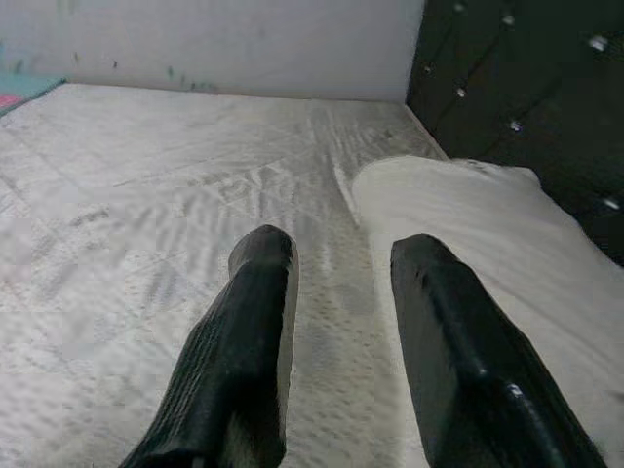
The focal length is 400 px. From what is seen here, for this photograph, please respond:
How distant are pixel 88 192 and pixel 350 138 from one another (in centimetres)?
66.7

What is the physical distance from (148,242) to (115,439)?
338 millimetres

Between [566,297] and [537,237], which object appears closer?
[566,297]

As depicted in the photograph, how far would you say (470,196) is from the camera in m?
0.580

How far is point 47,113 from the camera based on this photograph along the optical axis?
43.27 inches

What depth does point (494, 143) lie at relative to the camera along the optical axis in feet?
2.781

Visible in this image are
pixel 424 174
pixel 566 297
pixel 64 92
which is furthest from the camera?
pixel 64 92

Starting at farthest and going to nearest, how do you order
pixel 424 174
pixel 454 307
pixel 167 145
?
pixel 167 145 → pixel 424 174 → pixel 454 307

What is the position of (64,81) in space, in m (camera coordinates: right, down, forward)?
(-0.825, -0.493, 1.329)

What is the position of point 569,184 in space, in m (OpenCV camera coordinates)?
(0.415, -0.072, 0.644)

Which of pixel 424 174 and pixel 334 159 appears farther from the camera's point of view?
pixel 334 159

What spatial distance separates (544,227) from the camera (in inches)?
19.78

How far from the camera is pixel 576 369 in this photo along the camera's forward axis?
13.91 inches

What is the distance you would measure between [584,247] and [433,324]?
0.510 meters

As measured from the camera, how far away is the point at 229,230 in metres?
0.723

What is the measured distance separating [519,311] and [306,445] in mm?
260

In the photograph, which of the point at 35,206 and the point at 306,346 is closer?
the point at 306,346

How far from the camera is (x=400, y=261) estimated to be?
9.8 cm

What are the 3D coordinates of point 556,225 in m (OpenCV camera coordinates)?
(0.312, -0.005, 0.511)

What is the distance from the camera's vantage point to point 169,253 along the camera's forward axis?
657mm

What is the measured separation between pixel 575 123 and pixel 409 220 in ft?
1.077

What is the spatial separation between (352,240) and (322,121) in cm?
58.9

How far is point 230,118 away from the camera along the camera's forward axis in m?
1.183
